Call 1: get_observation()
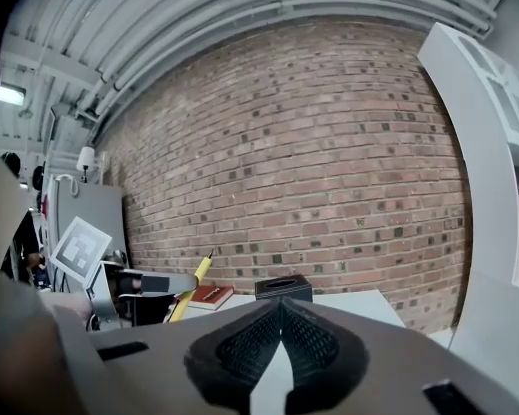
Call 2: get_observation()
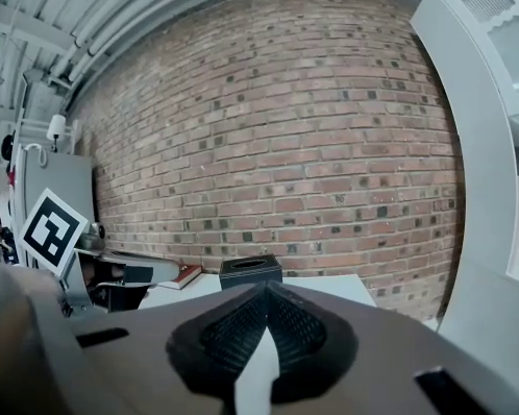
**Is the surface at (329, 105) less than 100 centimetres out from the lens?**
yes

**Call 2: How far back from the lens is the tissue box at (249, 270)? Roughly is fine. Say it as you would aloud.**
forty-eight centimetres

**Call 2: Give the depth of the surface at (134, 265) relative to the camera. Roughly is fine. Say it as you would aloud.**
fourteen centimetres

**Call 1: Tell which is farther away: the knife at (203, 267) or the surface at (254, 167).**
the surface at (254, 167)

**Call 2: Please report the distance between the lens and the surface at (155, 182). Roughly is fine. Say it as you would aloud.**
seventy-two centimetres

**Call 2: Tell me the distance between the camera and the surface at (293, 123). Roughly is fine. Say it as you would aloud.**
fifty-four centimetres

